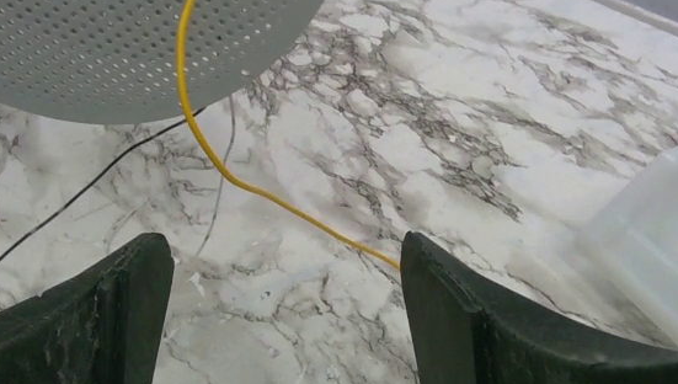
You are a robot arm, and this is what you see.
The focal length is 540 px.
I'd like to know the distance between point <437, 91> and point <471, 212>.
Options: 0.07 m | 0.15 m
0.15 m
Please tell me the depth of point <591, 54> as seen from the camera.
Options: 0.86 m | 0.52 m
0.52 m
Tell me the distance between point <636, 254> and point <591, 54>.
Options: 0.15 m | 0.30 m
0.30 m
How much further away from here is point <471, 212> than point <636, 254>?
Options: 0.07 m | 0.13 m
0.07 m
